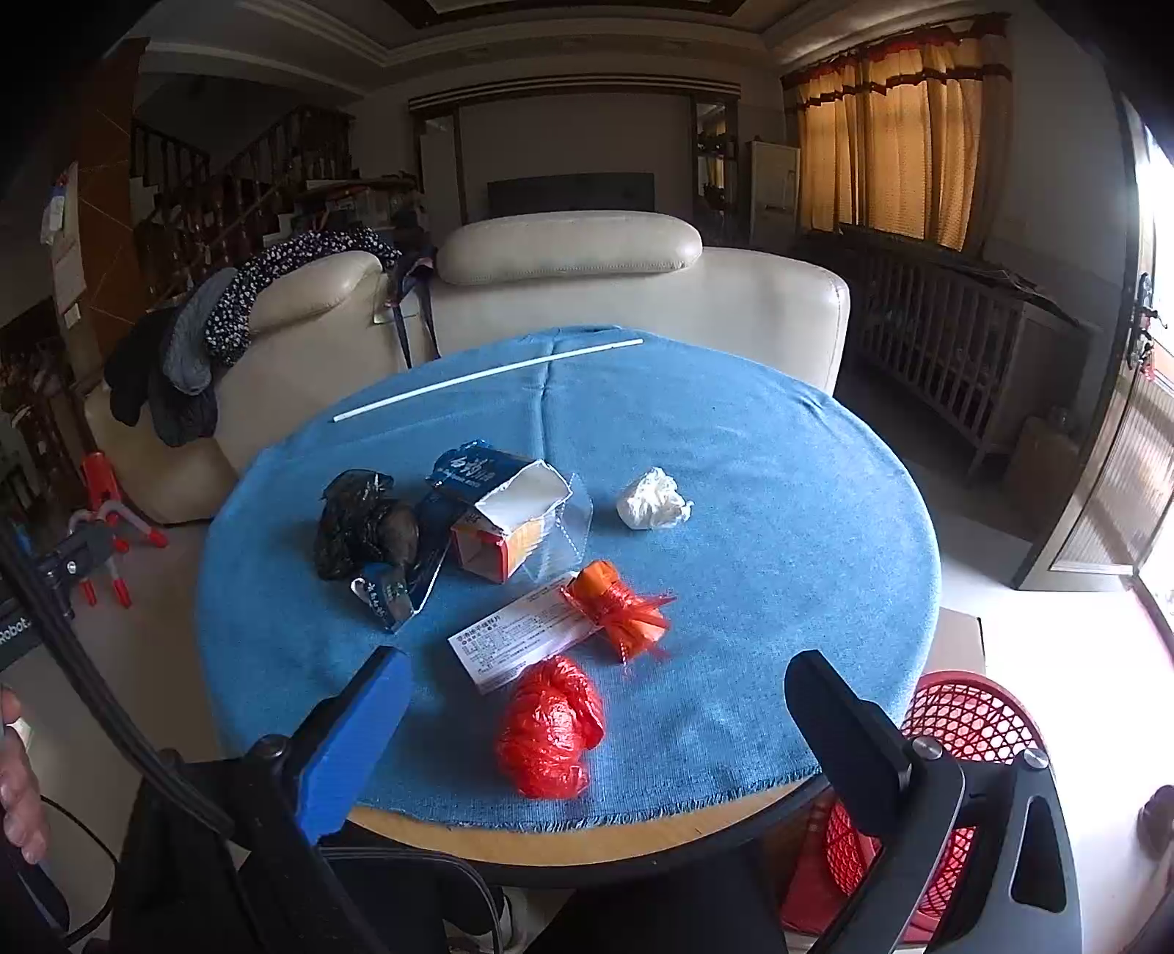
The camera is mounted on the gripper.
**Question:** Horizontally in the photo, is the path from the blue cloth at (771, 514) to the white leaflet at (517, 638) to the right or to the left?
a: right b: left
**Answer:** b

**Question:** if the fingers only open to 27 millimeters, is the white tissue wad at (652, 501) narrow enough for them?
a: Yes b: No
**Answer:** b

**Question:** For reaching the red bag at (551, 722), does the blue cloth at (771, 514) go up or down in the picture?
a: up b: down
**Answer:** b

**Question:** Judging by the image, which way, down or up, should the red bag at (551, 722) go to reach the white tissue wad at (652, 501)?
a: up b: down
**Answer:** a

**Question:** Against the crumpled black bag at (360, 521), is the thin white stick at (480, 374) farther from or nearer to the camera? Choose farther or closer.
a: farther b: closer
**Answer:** a

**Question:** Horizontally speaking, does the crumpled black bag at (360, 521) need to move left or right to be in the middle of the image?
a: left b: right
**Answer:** b

